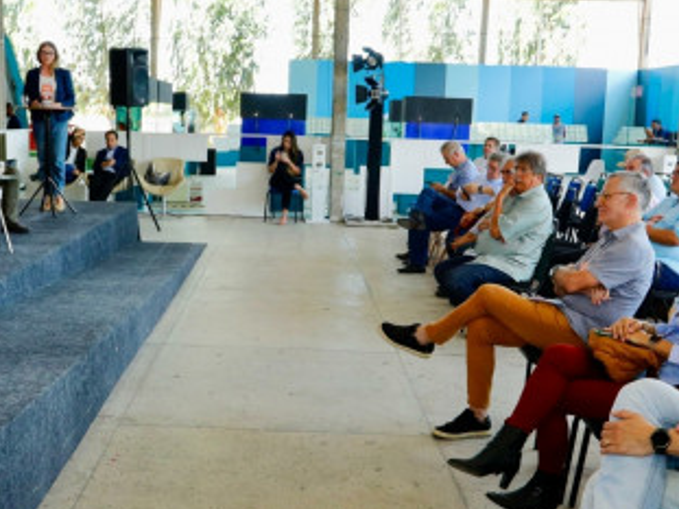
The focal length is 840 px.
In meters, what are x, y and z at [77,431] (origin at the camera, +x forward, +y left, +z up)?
(3.18, 1.03, -0.70)

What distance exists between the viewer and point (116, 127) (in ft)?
31.6

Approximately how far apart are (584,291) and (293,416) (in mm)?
1288

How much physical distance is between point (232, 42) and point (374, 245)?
1223 cm

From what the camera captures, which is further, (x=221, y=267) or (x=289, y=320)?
(x=221, y=267)

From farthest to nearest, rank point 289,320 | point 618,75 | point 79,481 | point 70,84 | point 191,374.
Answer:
point 618,75 → point 70,84 → point 289,320 → point 191,374 → point 79,481

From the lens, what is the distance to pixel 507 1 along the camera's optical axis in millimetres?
19930

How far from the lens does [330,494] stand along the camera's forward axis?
286 centimetres

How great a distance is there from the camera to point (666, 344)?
2.62 metres

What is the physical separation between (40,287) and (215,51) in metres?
15.7

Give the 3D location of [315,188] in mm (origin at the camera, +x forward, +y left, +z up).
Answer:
(10797, 346, 841)

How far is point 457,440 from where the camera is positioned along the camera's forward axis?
11.3ft

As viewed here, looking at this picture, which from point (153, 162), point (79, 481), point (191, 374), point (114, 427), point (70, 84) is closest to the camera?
point (79, 481)

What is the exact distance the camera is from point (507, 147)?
10.4 m

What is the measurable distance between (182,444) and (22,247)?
8.30 feet

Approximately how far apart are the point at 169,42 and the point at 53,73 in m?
13.6

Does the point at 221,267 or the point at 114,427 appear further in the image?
the point at 221,267

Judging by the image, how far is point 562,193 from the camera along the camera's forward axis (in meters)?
8.40

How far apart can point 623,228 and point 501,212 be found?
5.24 feet

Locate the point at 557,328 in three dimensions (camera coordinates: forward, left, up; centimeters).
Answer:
(326, -80, -28)

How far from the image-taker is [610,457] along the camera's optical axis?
2.07m

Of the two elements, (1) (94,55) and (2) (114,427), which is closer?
(2) (114,427)

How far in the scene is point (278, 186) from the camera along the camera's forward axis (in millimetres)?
10809
